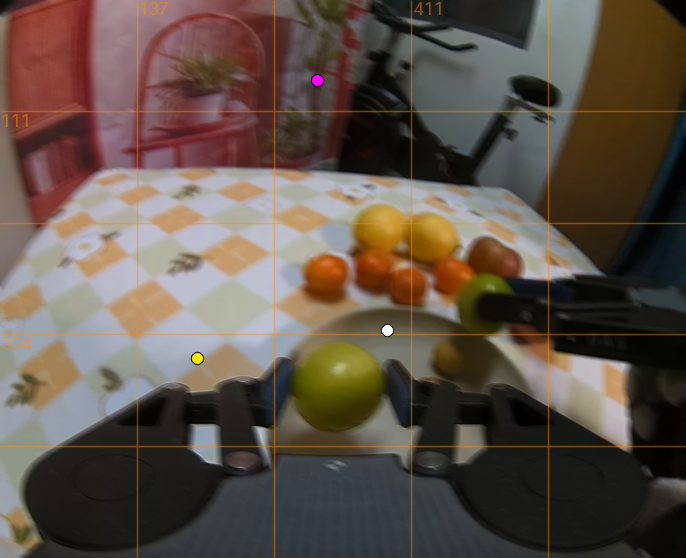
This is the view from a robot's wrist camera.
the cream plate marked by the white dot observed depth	0.26 m
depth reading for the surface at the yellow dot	0.23 m
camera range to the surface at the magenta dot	1.03 m
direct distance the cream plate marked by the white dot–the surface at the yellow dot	0.15 m
